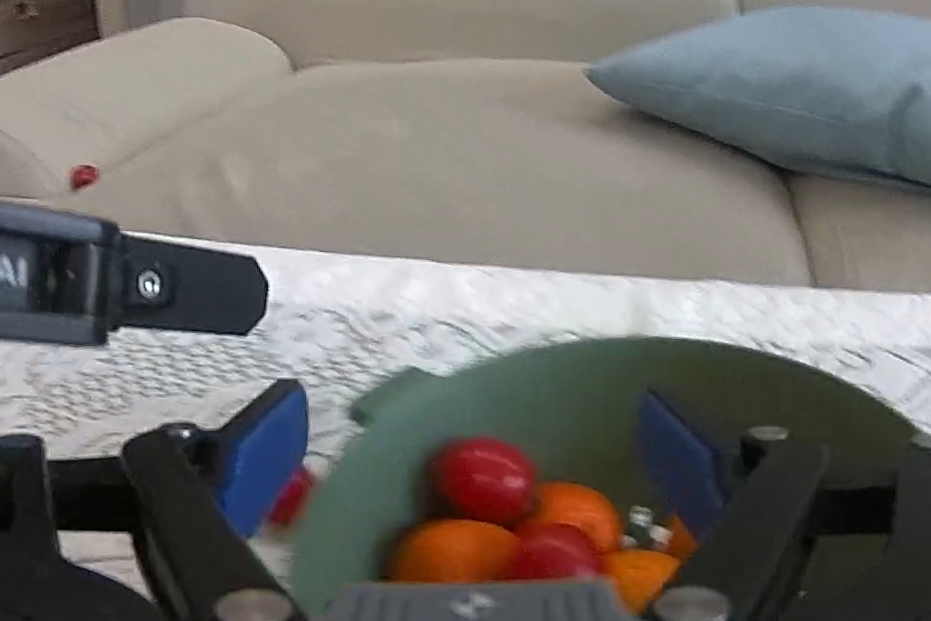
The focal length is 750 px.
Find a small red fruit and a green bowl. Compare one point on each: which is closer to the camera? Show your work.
Small red fruit: at (486, 478), depth ≈ 23.6 cm
Green bowl: at (564, 402), depth ≈ 26.8 cm
Depths: 23.6 < 26.8
Closer to the camera: small red fruit
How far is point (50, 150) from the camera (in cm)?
77.2
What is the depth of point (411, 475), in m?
0.239
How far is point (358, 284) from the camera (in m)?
0.492
